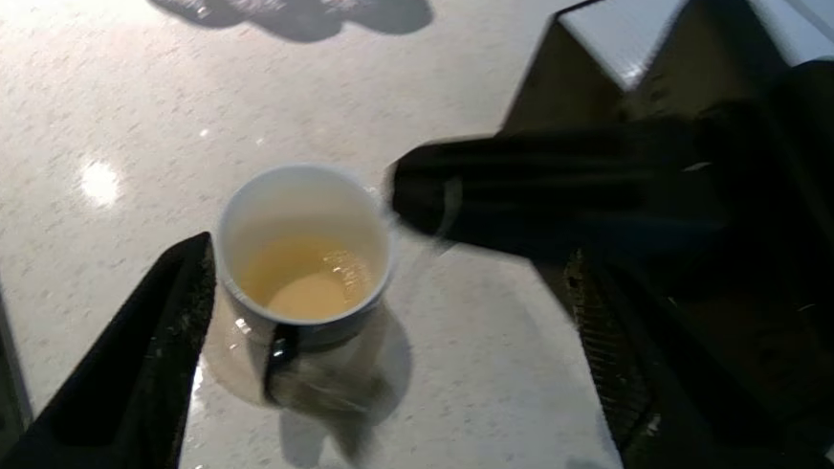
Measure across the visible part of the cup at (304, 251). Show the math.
Physical span ≈ 9.8 cm
Endpoints: (304, 165), (304, 350)
Span in pixels = 350 - 165 = 185 px
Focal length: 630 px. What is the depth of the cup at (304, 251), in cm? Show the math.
Depth = focal length · physical span / span in pixels = 630 · 9.8 / 185 = 33.4 cm
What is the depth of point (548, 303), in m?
0.413
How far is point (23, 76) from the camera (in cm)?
44.8
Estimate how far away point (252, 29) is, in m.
0.487
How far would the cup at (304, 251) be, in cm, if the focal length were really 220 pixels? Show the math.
Depth = focal length · physical span / span in pixels = 220 · 9.8 / 185 = 11.7 cm
